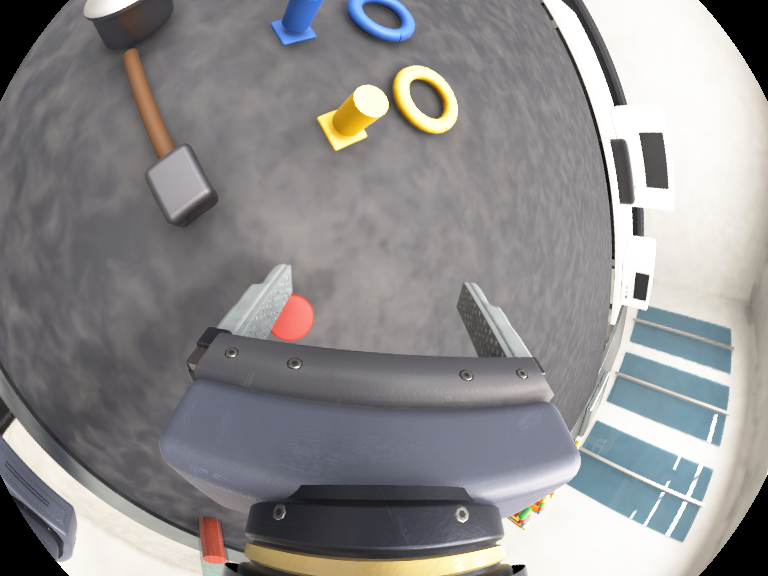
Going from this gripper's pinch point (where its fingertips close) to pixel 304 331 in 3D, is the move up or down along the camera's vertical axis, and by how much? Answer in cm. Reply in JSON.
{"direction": "down", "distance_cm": 3.3}

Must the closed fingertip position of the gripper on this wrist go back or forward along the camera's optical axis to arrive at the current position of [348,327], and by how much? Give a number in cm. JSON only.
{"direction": "forward", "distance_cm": 14.5}

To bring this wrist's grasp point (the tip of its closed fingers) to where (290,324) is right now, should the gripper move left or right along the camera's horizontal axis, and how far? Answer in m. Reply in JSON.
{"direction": "left", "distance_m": 0.063}

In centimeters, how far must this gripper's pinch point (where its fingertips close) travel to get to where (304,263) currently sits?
13.4

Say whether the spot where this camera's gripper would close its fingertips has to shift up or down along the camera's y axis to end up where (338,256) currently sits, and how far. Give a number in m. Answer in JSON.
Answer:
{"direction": "up", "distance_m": 0.035}

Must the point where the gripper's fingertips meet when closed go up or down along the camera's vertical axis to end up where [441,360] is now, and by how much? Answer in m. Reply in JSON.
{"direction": "down", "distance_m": 0.023}

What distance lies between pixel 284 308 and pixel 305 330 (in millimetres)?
24

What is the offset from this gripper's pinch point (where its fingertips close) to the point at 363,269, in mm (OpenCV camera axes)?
(-20, -21, 141)

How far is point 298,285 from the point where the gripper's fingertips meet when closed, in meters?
0.137

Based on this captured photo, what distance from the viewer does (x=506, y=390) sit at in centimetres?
6.7

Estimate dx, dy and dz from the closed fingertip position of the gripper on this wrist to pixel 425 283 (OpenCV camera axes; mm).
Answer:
(63, -5, 193)

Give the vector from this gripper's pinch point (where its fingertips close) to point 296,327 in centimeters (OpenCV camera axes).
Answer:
(-6.0, 3.0, 1.6)

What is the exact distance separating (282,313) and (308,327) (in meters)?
0.023

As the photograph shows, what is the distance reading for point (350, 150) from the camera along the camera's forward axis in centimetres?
26.6

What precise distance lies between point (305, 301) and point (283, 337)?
1.24 inches

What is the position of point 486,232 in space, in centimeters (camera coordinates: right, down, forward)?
(17.4, -9.4, 40.6)

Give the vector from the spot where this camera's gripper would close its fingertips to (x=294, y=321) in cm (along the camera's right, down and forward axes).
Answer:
(-6.0, 2.5, 1.4)

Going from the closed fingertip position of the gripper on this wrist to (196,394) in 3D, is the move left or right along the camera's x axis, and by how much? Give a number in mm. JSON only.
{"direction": "left", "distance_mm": 44}

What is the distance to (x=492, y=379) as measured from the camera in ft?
0.231

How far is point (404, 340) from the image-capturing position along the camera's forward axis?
35.7cm
